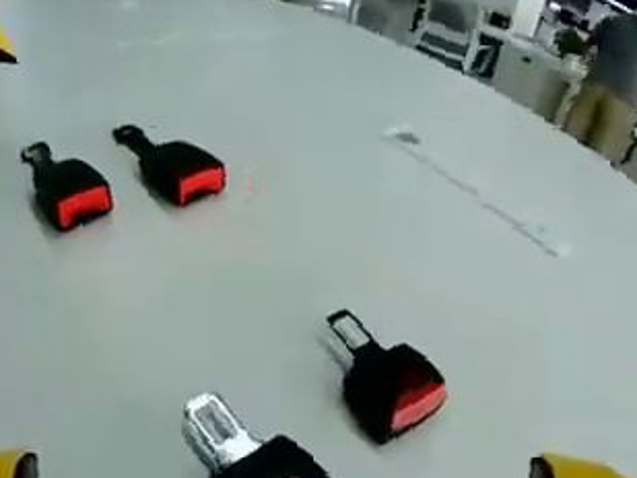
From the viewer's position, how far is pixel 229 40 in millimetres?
945

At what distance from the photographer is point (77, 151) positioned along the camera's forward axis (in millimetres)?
427

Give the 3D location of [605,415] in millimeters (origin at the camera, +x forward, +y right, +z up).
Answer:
(276, 237, -134)

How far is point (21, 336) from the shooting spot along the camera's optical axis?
9.08 inches

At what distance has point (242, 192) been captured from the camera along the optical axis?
16.22 inches

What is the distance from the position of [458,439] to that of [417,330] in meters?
0.09

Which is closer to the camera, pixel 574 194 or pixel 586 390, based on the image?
pixel 586 390

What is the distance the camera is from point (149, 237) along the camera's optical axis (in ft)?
1.09

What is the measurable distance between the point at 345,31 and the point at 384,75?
1.659 feet

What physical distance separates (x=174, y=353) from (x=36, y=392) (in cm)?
9.1

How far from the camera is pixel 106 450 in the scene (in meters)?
0.19

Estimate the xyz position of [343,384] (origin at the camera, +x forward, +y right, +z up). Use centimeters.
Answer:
(24.9, 1.6, -8.6)

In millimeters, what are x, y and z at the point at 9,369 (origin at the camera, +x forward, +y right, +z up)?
(209, -187, -79)

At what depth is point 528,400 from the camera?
0.905 feet

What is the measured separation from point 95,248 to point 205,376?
5.81 inches

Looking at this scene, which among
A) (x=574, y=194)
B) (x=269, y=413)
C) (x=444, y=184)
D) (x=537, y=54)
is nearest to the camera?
(x=269, y=413)

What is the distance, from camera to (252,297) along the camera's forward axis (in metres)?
0.30

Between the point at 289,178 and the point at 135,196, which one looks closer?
the point at 135,196

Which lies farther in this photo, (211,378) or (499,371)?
(499,371)

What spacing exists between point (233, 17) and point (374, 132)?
2.944 feet

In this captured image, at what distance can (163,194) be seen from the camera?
1.261ft

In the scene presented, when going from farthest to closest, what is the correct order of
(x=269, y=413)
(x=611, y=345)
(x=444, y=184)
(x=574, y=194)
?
1. (x=574, y=194)
2. (x=444, y=184)
3. (x=611, y=345)
4. (x=269, y=413)

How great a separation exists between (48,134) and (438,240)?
46.1 cm
